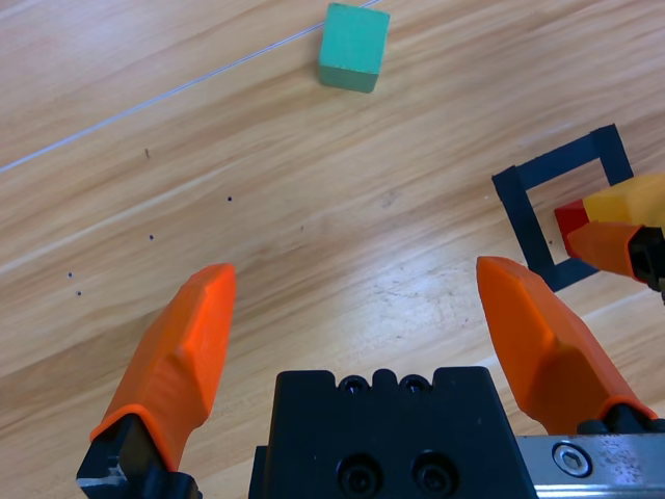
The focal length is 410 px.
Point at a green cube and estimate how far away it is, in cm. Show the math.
Pixel: (356, 30)
Edge pixels: (322, 42), (383, 53)
Size in pixels = √((383 − 322)² + (53 − 42)²) = 62 px
Physical size ≈ 4.0 cm
Depth = focal length × physical size / size in pixels = 410 × 4.0 / 62 = 26.5 cm
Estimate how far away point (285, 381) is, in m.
0.08
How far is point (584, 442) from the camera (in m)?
0.07
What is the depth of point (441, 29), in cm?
30.1
